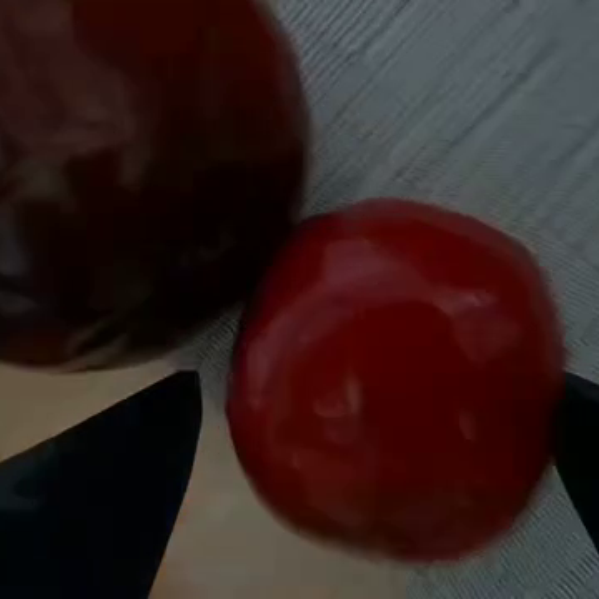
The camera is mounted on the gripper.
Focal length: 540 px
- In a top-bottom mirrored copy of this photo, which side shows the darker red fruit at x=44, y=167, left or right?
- left
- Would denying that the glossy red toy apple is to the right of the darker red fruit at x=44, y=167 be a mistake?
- yes
